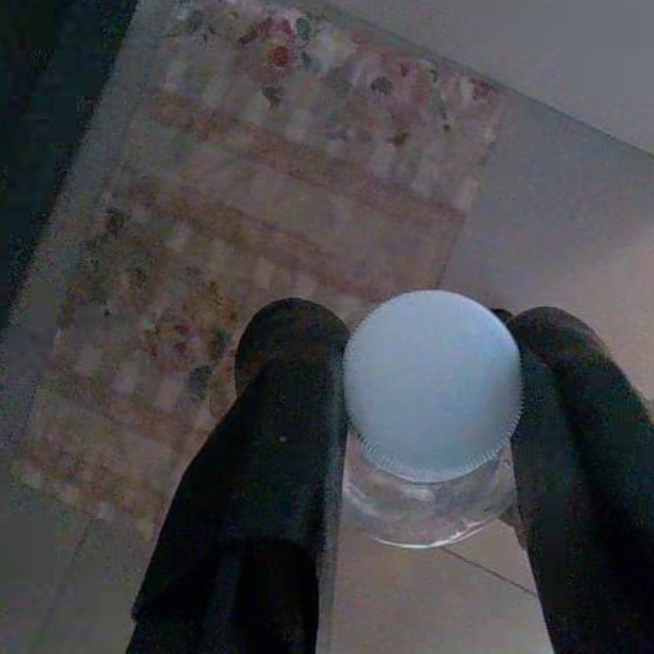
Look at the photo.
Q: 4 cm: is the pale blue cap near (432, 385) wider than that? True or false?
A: False
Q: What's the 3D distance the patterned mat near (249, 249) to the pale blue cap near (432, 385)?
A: Looks like 64.4 cm.
